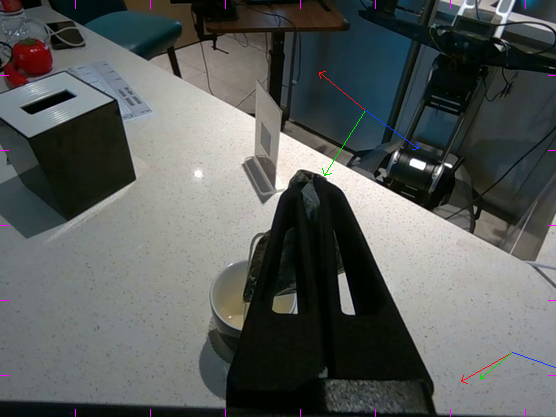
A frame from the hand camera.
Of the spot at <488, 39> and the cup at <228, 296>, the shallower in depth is the cup at <228, 296>.
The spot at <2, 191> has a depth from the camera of 0.629 metres.
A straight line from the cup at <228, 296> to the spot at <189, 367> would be 0.108 metres long.
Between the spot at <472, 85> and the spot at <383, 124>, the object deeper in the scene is the spot at <383, 124>.
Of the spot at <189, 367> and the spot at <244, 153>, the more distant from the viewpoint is the spot at <244, 153>.
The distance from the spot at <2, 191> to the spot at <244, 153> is 0.417 metres.
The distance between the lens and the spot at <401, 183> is 1.369 metres.
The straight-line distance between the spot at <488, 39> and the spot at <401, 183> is 0.525 metres.
